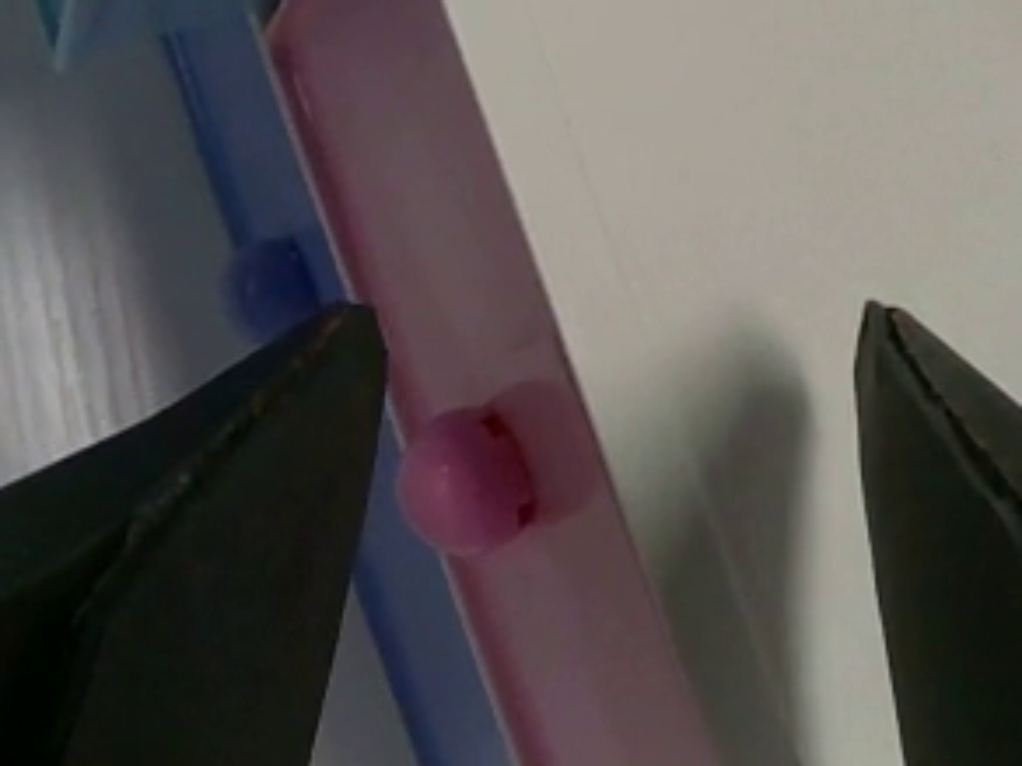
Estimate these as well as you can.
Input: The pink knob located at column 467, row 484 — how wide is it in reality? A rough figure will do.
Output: roughly 17 mm
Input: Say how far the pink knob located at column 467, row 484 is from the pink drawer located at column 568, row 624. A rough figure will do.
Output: roughly 24 mm
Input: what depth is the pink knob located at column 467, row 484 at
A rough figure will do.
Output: roughly 174 mm
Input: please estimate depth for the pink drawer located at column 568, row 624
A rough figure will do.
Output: roughly 180 mm
